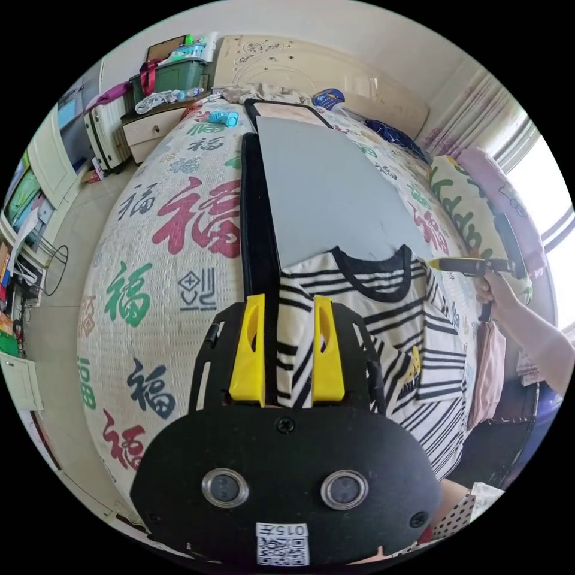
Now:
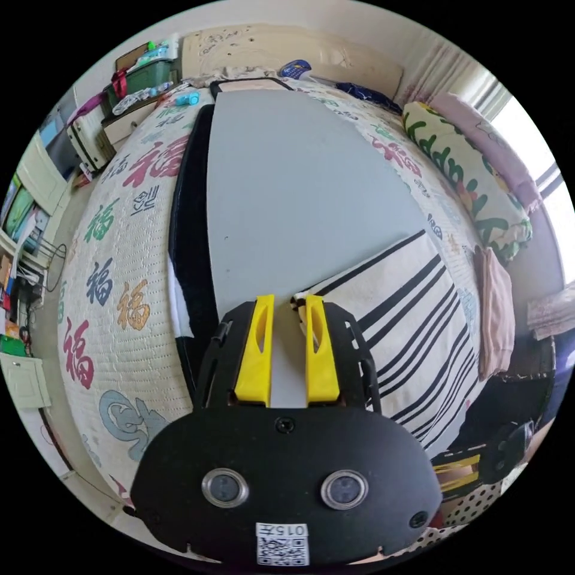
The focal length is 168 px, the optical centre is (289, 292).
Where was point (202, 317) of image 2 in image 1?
hidden
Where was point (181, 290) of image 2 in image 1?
hidden
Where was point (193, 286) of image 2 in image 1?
hidden
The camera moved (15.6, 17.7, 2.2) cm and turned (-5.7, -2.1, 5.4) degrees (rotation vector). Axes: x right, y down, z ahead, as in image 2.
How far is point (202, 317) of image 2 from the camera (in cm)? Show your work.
In image 1: hidden, so can't triangulate
Estimated depth ≈ 20.3 cm
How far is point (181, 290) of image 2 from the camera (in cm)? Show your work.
In image 1: hidden, so can't triangulate
Estimated depth ≈ 20.6 cm
